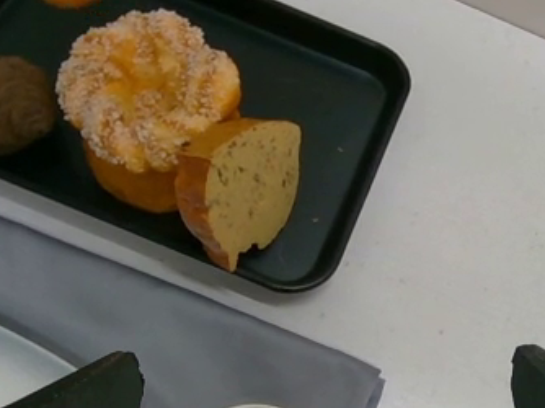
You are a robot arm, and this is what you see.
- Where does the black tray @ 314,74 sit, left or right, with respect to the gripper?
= left
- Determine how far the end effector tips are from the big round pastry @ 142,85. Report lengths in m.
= 0.341
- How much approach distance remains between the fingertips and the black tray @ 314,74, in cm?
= 39.8
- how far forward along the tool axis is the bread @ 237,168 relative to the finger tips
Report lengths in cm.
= 22.7
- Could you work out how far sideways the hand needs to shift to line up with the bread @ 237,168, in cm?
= left: 6.2
